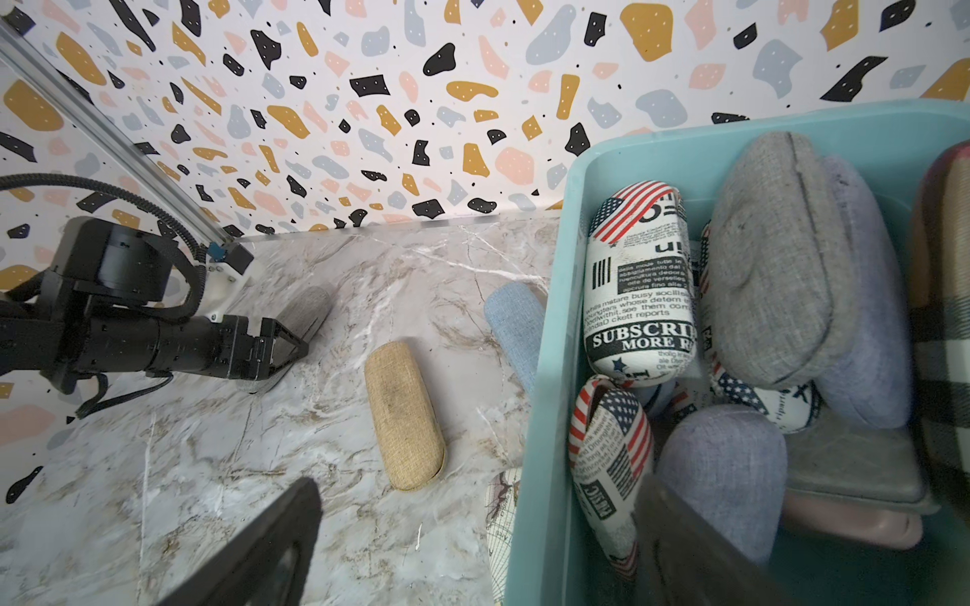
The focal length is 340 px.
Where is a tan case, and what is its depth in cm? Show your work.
Pixel: (404, 414)
Edge pixels: (380, 346), (424, 485)
Apparent span = sqrt((424 - 380)^2 + (485 - 346)^2) = 146 px
True span ≈ 15.5 cm
Distance from the camera = focal length * true span / apparent span = 340 * 15.5 / 146 = 36.1 cm
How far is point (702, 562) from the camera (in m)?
0.068
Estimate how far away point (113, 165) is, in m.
0.615
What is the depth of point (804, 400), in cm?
18.0
